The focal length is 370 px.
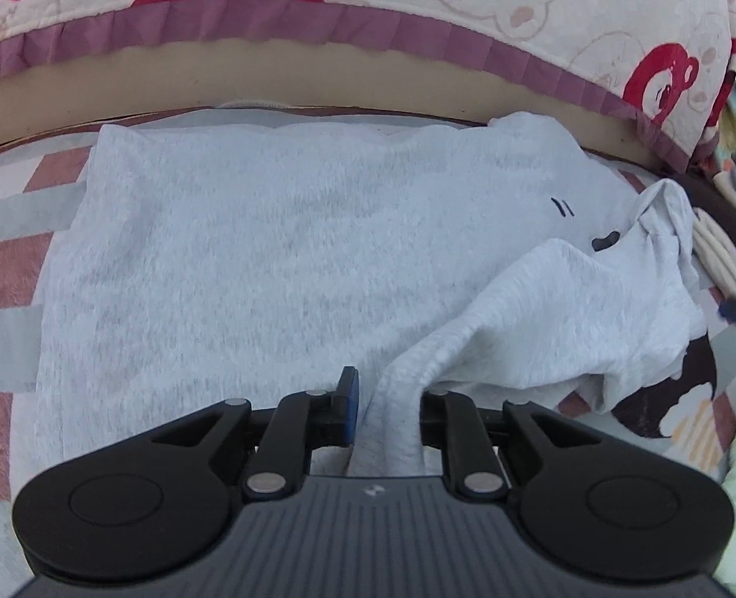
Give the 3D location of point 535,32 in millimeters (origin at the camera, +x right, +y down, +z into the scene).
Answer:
(213, -338, 340)

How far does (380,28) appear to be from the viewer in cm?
32.6

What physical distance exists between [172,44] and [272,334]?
32.0cm

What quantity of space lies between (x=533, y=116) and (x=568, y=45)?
12.4cm

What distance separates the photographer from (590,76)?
387 millimetres

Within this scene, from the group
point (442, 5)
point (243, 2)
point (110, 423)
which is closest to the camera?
point (110, 423)

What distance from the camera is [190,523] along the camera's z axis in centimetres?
4.7

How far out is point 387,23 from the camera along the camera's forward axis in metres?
0.322

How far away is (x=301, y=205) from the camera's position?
26.0cm

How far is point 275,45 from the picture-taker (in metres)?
0.310

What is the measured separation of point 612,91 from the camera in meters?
0.406

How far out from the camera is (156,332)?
0.586 feet

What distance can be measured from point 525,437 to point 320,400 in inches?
2.23

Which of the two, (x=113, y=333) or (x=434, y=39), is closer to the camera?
(x=113, y=333)

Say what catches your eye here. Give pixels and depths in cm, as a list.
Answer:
- light grey T-shirt (268, 260): 22.5 cm
- purple frill (417, 28): 33.3 cm

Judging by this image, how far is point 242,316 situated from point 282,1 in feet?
1.004

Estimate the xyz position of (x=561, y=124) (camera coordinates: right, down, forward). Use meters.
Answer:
(0.296, -0.265, 0.460)

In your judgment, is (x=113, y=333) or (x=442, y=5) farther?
(x=442, y=5)
